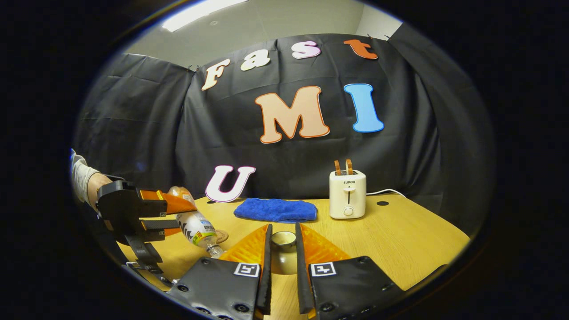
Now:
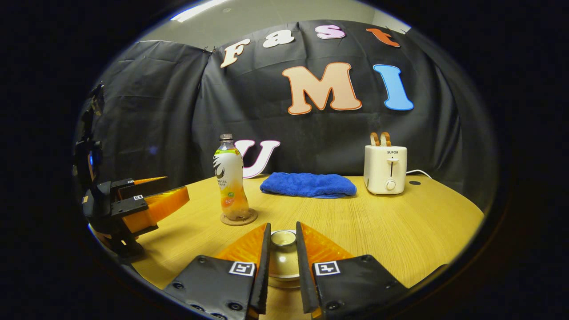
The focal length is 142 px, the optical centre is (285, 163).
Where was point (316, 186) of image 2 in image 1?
[281, 212]
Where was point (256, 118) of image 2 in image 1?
[233, 145]
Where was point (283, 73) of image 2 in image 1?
[256, 100]
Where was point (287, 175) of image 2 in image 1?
[259, 201]
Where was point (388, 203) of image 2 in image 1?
[347, 227]
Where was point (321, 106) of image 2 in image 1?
[290, 135]
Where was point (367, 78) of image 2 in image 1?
[337, 100]
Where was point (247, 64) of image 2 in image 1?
[226, 88]
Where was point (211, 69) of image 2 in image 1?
[194, 91]
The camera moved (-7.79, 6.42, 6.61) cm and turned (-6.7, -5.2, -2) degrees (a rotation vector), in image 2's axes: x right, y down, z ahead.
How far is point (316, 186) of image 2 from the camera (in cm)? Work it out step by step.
Same point in image 1: (281, 212)
Lens distortion: too large to triangulate
Estimated depth ≈ 47.1 cm
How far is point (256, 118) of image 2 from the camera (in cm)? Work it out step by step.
Same point in image 1: (233, 145)
Lens distortion: too large to triangulate
Estimated depth ≈ 81.1 cm
